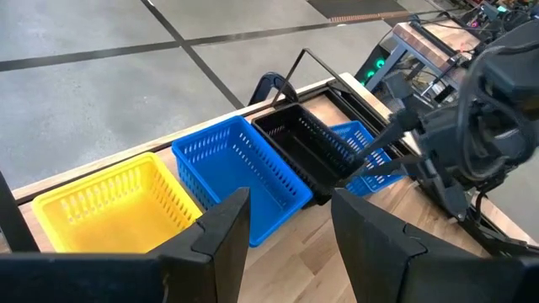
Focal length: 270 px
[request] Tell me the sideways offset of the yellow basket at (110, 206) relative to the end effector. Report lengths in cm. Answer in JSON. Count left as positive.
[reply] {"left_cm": 19.6}
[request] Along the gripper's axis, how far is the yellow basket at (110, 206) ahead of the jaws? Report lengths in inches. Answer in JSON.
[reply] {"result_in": 6.9}
